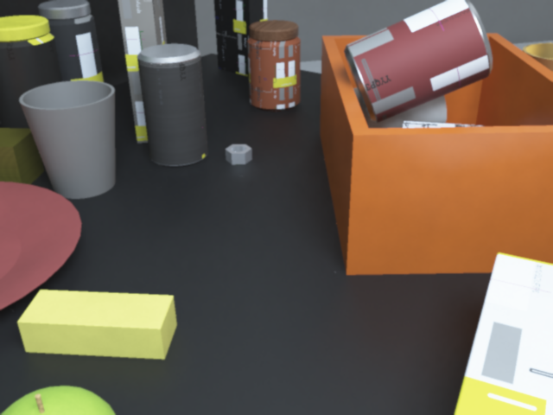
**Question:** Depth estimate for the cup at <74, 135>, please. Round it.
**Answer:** 56 cm

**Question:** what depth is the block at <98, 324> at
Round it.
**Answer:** 39 cm

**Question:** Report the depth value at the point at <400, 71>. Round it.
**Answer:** 49 cm

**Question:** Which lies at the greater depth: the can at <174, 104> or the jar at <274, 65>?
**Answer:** the jar

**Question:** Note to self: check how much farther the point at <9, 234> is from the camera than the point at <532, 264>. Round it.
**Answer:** 16 cm

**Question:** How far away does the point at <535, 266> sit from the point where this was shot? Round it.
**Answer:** 37 cm

